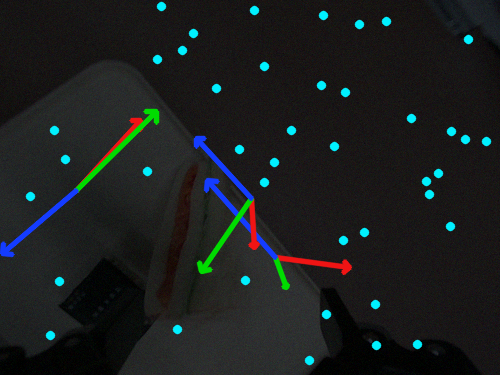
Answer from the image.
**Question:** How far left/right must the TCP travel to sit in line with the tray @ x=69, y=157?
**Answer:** 0.169 metres to the left

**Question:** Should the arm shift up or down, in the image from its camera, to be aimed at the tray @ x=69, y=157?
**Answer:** Up

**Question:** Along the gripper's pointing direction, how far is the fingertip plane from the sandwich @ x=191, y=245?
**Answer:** 0.118 metres

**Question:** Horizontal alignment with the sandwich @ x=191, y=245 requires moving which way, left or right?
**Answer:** Left

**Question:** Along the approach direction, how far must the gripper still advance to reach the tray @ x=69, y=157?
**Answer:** 0.144 metres

